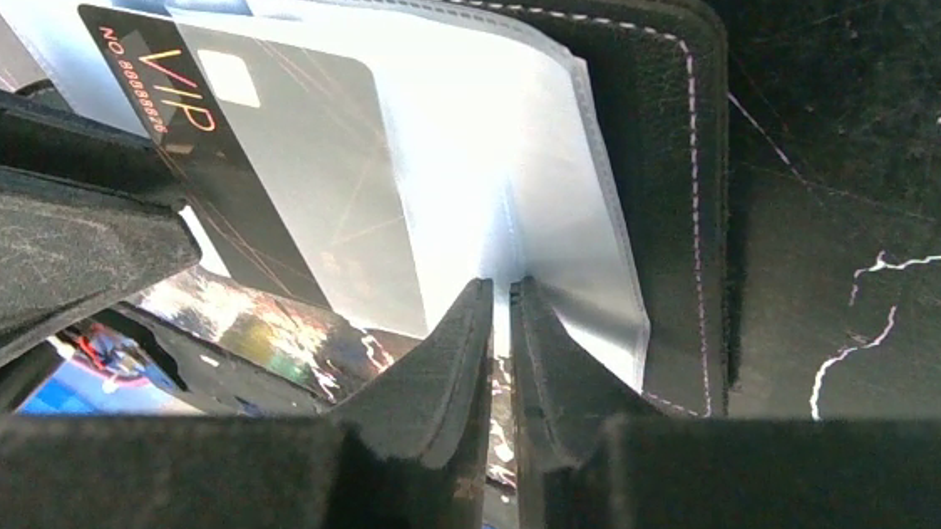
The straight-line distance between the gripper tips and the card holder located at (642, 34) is 7.7 cm.
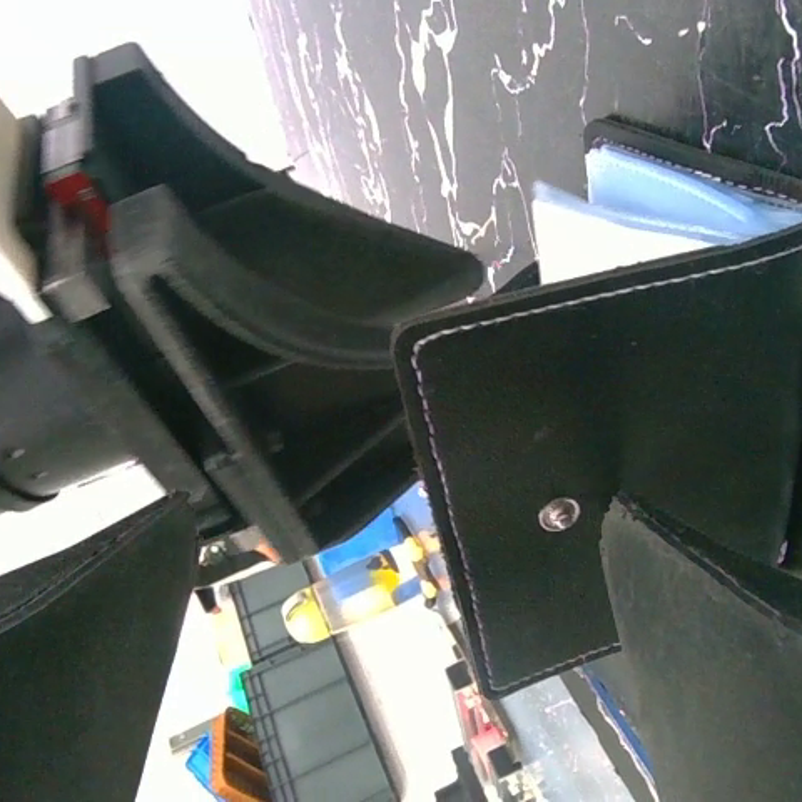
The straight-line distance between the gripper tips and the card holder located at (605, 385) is 5.3 cm.
